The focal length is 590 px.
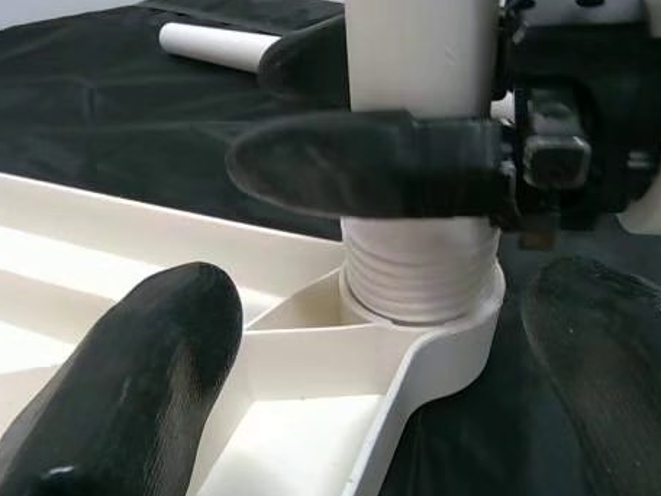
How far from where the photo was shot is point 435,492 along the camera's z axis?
16.9 cm

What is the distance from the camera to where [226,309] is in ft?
0.315

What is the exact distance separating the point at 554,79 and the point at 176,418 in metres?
0.102

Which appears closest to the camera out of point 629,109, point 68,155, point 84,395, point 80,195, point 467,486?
point 84,395

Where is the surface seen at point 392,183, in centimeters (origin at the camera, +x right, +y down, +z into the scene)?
(1.3, -1.4, 12.6)

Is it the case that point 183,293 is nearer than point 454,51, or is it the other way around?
point 183,293

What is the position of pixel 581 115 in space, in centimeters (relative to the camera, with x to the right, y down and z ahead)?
(5.3, -2.8, 12.4)

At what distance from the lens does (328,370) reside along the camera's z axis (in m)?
0.176

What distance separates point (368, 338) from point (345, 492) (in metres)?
0.044

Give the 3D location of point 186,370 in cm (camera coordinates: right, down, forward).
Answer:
(-1.8, 1.5, 7.4)

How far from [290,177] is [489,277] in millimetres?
79

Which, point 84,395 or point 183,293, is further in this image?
point 183,293

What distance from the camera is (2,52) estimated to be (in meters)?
0.524

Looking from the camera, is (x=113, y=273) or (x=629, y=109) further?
(x=113, y=273)

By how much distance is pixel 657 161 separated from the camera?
0.124m

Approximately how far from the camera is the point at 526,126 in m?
0.121

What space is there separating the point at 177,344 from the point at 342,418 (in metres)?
0.111

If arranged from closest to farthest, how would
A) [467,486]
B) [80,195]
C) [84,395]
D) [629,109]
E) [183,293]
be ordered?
[84,395] < [183,293] < [629,109] < [467,486] < [80,195]

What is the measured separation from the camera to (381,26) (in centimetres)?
13.1

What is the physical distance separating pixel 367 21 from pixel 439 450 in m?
0.125

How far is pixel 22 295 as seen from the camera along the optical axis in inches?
8.53

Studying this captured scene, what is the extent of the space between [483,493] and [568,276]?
0.340ft

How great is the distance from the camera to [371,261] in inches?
6.73
